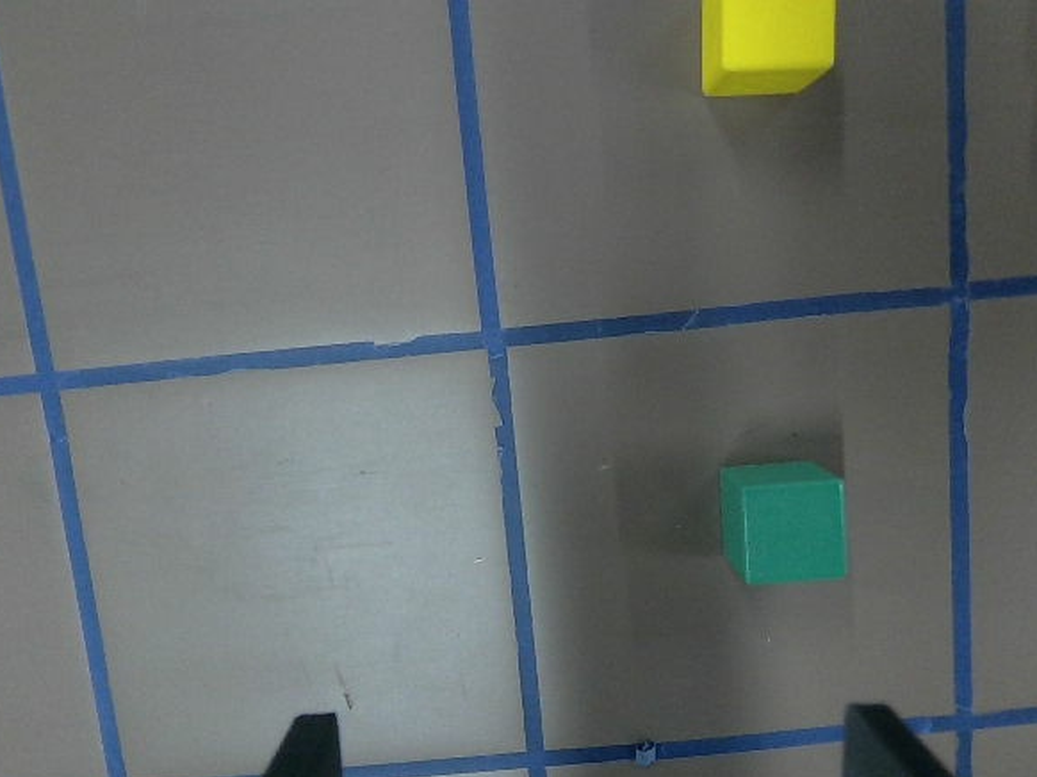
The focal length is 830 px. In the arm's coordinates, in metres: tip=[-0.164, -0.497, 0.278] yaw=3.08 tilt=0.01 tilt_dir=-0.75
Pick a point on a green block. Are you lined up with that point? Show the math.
Green block: pixel (784, 508)
Spot straight below the gripper: (552, 481)
Offset right in the picture: about 0.110 m
Offset up in the picture: about -0.007 m
Picture right, in the arm's axes = (cos(yaw), sin(yaw)) = (cos(3.08), sin(3.08)) = (-0.998, 0.062)
Picture up, in the arm's axes = (-sin(yaw), cos(yaw)) = (-0.062, -0.998)
Move = offset right * picture right + offset up * picture up = 0.110 * (-0.998, 0.062) + (-0.007) * (-0.062, -0.998) = (-0.109, 0.014) m
Target = tip + move = (-0.164, -0.497) + (-0.109, 0.014) = (-0.273, -0.483) m
Length of the move = sqrt((-0.109)^2 + 0.014^2) = 0.110 m
Lined up (within 0.02 m)? 0.110 >= 0.02, so no
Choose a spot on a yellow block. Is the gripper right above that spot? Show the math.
Yellow block: pixel (763, 45)
Spot straight below the gripper: (552, 481)
Offset right in the picture: about 0.095 m
Offset up in the picture: about 0.202 m
Picture right, in the arm's axes = (cos(yaw), sin(yaw)) = (cos(3.08), sin(3.08)) = (-0.998, 0.062)
Picture up, in the arm's axes = (-sin(yaw), cos(yaw)) = (-0.062, -0.998)
Move = offset right * picture right + offset up * picture up = 0.095 * (-0.998, 0.062) + 0.202 * (-0.062, -0.998) = (-0.107, -0.196) m
Target = tip + move = (-0.164, -0.497) + (-0.107, -0.196) = (-0.271, -0.693) m
Length of the move = sqrt((-0.107)^2 + (-0.196)^2) = 0.223 m
Lined up (within 0.02 m)? 0.223 >= 0.02, so no
